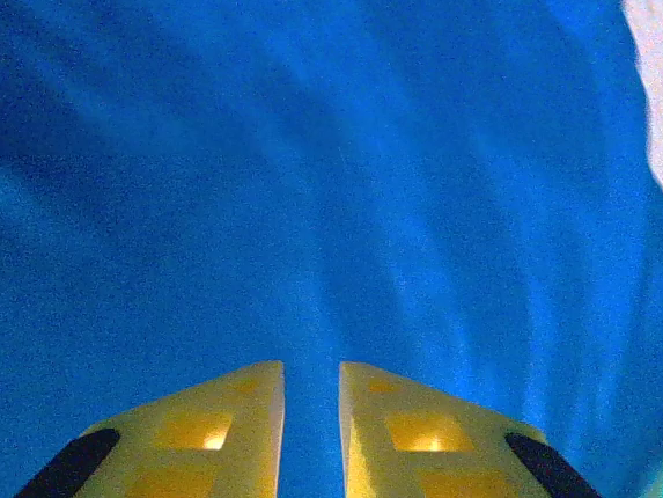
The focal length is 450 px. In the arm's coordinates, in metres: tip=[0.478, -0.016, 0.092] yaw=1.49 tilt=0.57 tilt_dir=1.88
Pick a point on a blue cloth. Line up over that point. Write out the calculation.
Blue cloth: pixel (282, 149)
Going straight down, the gripper lands at: (205, 274)
Gap right in the picture ≈ 0.029 m
Gap up in the picture ≈ 0.040 m
Picture right, in the arm's axes = (cos(yaw), sin(yaw)) = (cos(1.49), sin(1.49)) = (0.081, 0.997)
Picture up, in the arm's axes = (-sin(yaw), cos(yaw)) = (-0.997, 0.081)
Move = gap right * picture right + gap up * picture up = 0.029 * (0.081, 0.997) + 0.040 * (-0.997, 0.081) = (-0.038, 0.032) m
Goal = tip + move = (0.478, -0.016) + (-0.038, 0.032) = (0.440, 0.016) m
Length of the move = sqrt((-0.038)^2 + 0.032^2) = 0.050 m
Lined up to begin with (within 0.02 m)? 0.050 >= 0.02, so no
